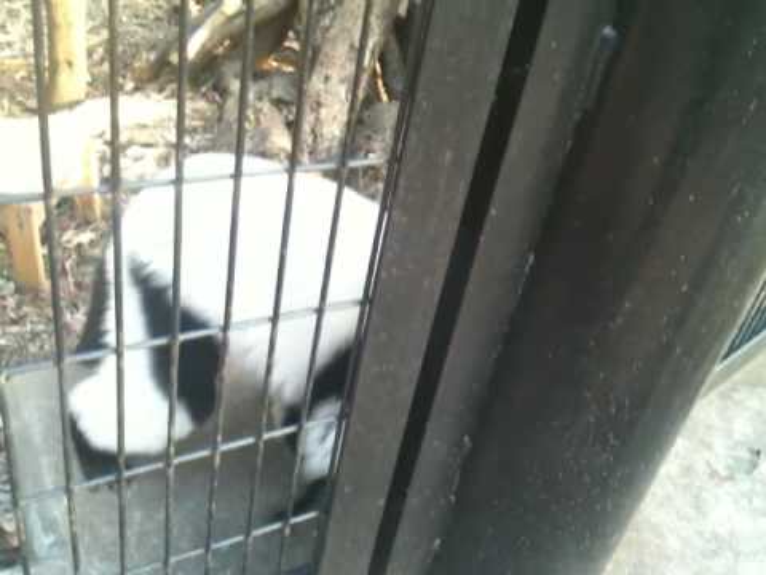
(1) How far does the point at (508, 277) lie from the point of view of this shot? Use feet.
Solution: 10.4 ft
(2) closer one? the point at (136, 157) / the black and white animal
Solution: the black and white animal
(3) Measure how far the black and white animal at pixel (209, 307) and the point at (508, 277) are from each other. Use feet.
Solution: 3.2 ft
